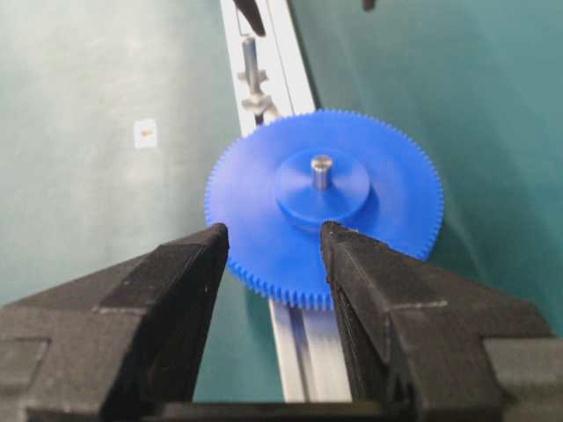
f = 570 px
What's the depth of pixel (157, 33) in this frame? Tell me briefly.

Estimated at 554 mm.

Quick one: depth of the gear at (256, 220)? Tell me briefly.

It's about 352 mm away.

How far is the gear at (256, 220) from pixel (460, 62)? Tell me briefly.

Best guess: 263 mm.

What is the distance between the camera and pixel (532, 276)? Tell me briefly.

370 mm or so.

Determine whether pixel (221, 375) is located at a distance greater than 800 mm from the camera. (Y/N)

N

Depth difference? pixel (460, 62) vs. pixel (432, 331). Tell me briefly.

Close to 415 mm.

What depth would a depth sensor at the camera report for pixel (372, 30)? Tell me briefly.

Its depth is about 533 mm.

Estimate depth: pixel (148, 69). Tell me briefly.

Close to 523 mm.

